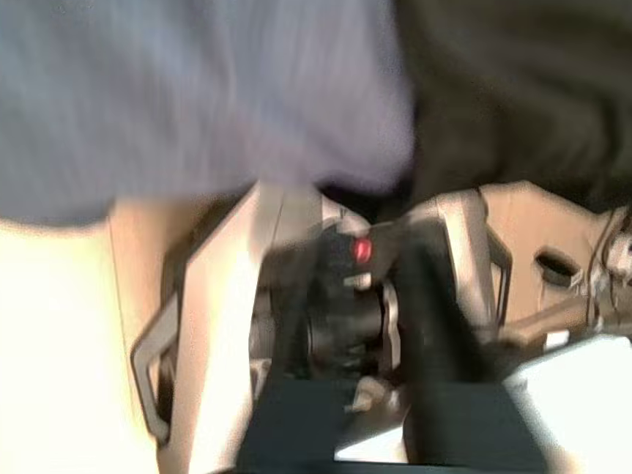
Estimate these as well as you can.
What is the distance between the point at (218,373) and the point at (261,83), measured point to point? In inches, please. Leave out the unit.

16.8

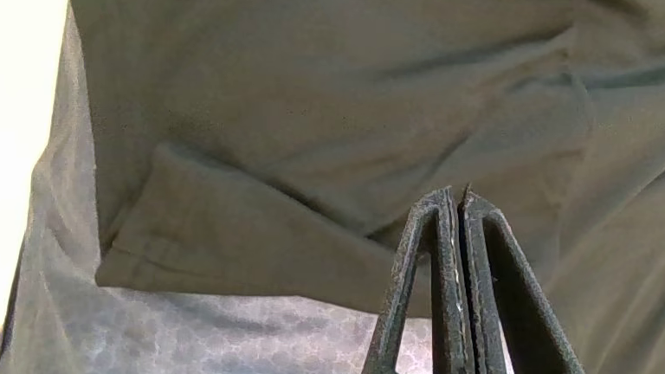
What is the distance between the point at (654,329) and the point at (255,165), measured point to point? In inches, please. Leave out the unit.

10.3

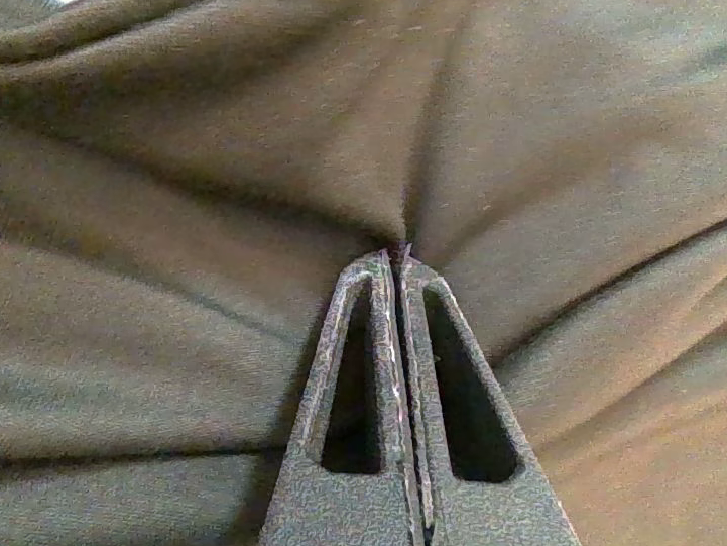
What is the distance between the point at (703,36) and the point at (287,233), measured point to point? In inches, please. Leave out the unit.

4.1

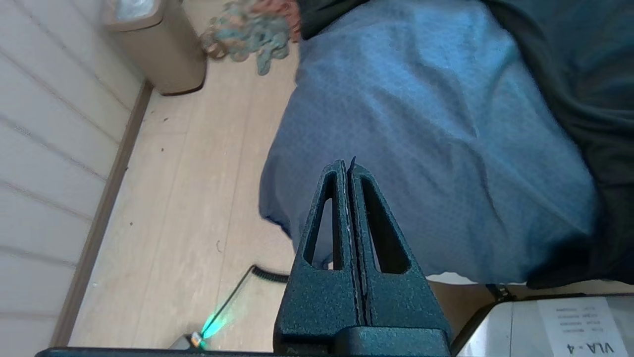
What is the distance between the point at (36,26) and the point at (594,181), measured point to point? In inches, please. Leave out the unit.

41.6

